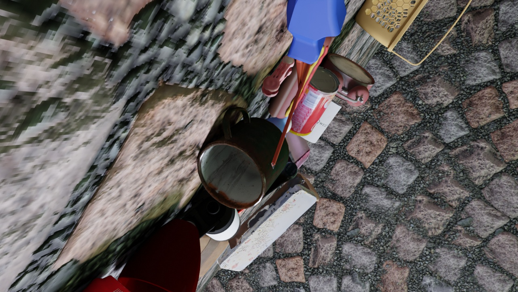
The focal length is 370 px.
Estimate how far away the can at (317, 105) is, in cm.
69.1
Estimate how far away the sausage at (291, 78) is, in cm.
51.6
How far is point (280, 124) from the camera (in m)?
0.616
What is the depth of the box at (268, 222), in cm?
71.8
